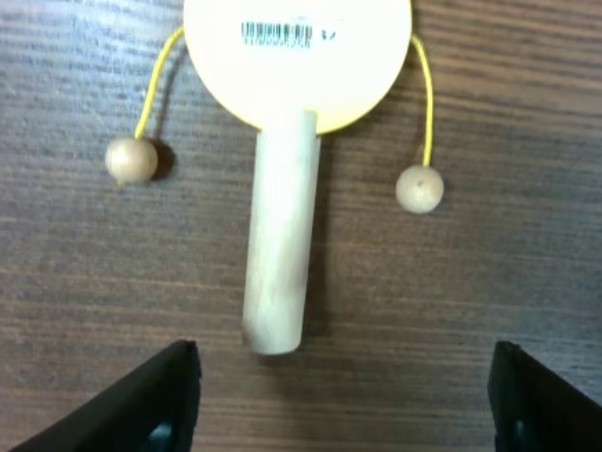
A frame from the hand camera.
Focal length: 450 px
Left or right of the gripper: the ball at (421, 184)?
right
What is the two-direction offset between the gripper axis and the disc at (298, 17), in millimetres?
left: 10 and up: 66
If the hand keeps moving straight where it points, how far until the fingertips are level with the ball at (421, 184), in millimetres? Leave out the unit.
32
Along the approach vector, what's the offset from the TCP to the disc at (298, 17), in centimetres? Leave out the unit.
3.7
